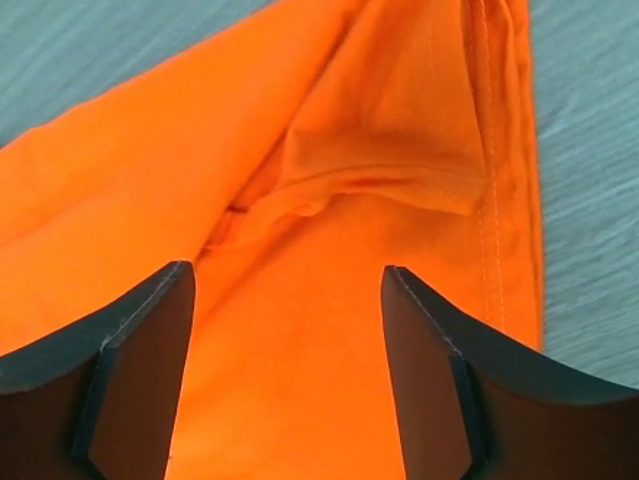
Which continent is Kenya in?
Kenya is in Africa.

What's the spatial distance between the spot at pixel x=467, y=138 and the spot at pixel x=228, y=183 in centimeters?
9.7

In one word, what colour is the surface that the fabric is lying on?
Grey

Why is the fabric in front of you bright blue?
The fabric isn't blue; it is bright orange.

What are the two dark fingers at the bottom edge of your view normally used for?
They are used for gripping and picking up objects.

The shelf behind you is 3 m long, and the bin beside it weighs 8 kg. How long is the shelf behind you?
The shelf behind you is 3 m long.

